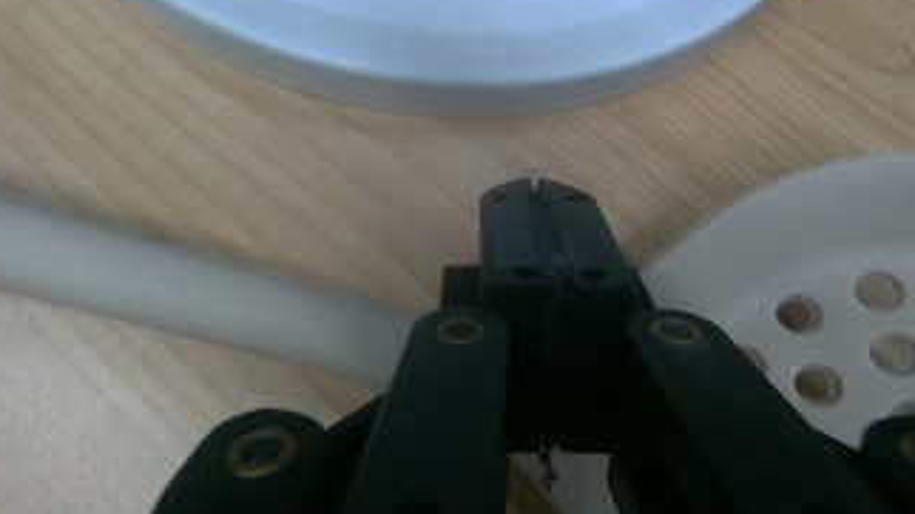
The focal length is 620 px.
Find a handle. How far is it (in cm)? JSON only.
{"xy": [129, 274], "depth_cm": 10.9}
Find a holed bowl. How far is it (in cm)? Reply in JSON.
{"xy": [896, 279], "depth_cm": 12.9}
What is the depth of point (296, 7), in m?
0.119
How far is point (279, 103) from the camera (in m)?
0.124
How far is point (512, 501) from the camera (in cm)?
8.7
